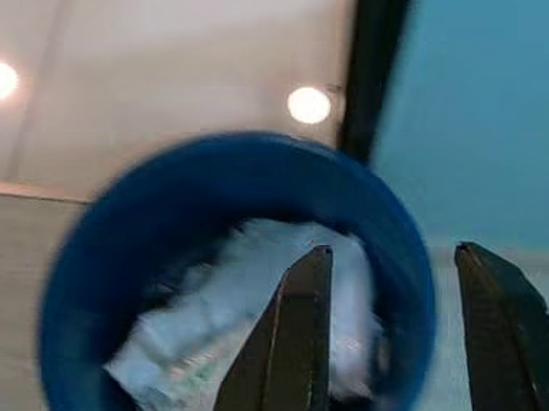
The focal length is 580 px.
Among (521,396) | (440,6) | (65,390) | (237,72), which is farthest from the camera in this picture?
(237,72)

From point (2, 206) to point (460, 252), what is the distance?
2.462ft

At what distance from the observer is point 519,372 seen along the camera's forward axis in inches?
2.92

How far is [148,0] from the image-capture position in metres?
0.853

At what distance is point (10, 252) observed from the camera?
727 mm

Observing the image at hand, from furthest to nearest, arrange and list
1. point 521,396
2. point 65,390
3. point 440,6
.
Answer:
point 65,390, point 440,6, point 521,396

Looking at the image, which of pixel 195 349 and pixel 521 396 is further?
pixel 195 349

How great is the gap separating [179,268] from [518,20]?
407 millimetres

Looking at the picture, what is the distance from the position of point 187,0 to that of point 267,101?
19.9 cm

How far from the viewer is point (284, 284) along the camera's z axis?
0.093 metres

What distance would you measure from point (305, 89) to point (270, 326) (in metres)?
0.749

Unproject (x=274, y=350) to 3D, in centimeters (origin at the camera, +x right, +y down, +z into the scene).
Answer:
(0.0, 2.0, 8.0)

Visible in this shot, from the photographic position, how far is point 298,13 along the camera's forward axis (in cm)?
84.5

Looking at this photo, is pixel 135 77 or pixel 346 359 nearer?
pixel 346 359

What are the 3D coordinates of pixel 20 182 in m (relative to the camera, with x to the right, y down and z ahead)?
(-0.319, -0.030, 0.770)

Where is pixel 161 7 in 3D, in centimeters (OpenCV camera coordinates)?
(-16.2, -28.5, 84.9)

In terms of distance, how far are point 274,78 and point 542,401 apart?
2.529ft

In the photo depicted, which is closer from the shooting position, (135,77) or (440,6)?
(440,6)

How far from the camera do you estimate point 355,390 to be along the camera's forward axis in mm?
512

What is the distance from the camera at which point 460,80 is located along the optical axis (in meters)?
0.377

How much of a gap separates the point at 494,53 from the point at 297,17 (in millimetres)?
542

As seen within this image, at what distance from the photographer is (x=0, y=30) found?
2.764 feet

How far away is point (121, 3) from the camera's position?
853 millimetres
